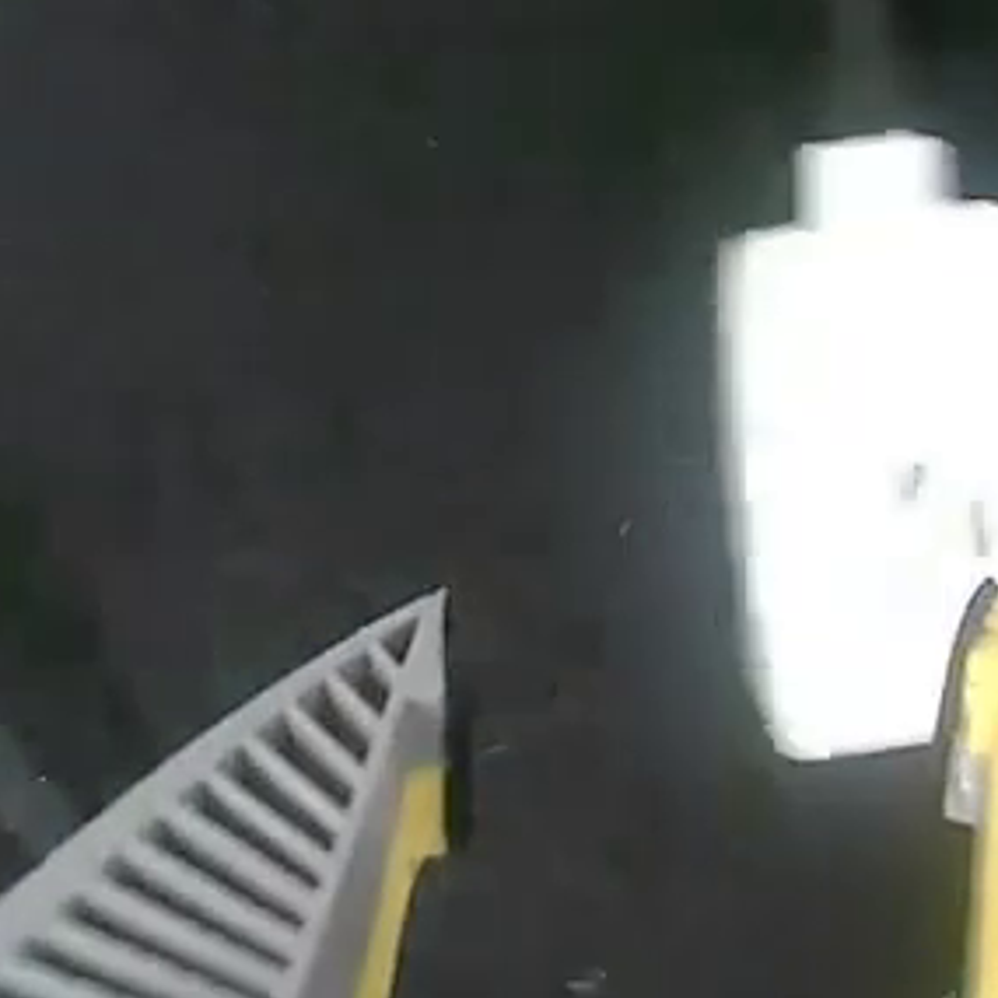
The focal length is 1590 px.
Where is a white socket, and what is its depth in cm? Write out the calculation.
Pixel: (898, 446)
Edge pixels: (870, 139), (932, 734)
Size in pixels = sqrt((932 - 870)**2 + (734 - 139)**2) = 598 px
Physical size ~ 6.5 cm
Depth = focal length * physical size / size in pixels = 1590 * 6.5 / 598 = 17.3 cm
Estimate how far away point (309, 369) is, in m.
0.172
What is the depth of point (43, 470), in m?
0.173
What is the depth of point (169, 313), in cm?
17.2
